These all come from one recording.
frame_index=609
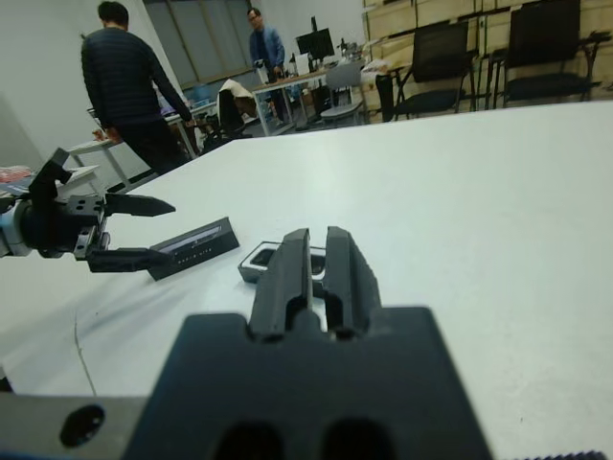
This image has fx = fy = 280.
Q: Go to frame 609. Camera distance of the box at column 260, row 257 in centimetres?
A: roughly 30.5 centimetres
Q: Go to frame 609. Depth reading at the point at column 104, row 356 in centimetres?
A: roughly 27.3 centimetres
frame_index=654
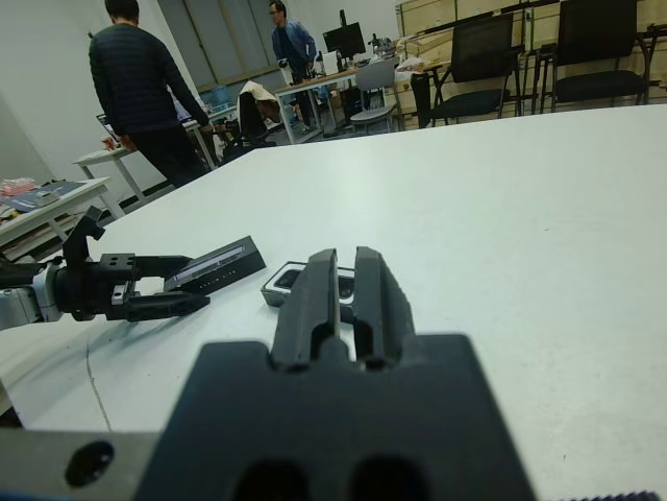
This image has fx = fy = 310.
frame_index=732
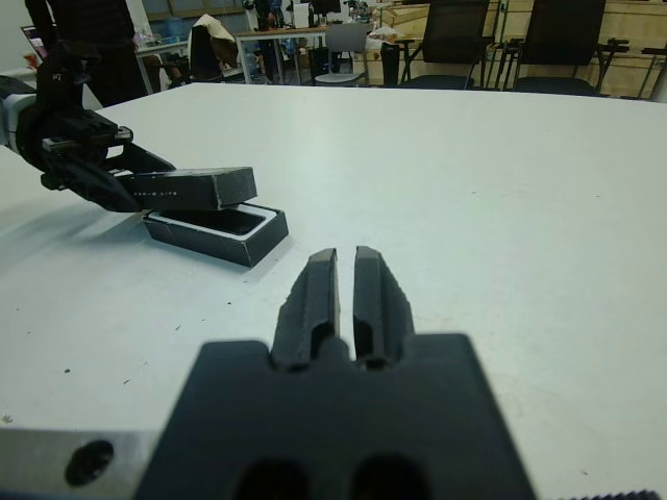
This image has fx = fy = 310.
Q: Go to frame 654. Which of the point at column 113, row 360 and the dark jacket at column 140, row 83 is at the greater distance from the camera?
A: the dark jacket at column 140, row 83
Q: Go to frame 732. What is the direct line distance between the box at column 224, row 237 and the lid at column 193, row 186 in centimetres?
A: roughly 5.0 centimetres
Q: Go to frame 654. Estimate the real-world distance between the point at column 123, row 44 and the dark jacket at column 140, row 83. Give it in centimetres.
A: roughly 17.7 centimetres
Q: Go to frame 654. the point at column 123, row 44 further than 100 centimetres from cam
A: yes
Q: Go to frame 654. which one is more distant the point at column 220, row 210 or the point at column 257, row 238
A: the point at column 220, row 210
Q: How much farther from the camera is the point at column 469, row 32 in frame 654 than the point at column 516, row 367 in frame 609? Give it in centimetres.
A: 219.0 centimetres
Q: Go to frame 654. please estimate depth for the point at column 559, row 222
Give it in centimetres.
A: roughly 30.9 centimetres
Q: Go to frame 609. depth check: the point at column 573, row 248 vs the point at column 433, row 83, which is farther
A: the point at column 433, row 83
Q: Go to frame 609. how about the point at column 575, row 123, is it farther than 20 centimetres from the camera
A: yes
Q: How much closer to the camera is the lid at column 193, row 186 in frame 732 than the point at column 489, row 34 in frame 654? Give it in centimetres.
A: 206.5 centimetres
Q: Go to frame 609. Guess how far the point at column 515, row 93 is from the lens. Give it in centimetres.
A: roughly 193.8 centimetres
